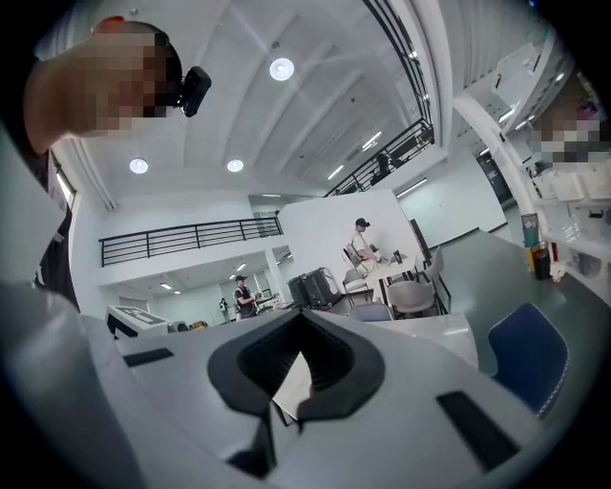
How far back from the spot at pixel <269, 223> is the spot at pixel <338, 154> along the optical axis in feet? 3.8 feet.
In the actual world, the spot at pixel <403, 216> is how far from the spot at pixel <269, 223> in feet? 15.5 feet.
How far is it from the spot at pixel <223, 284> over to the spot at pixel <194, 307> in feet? 7.2 feet.
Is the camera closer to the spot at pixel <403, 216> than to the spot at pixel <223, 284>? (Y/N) Y.
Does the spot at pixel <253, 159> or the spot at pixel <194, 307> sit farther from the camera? The spot at pixel <194, 307>.
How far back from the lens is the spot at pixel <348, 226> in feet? 11.5 feet.
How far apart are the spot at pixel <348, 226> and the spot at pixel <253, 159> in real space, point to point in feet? 16.3 feet.
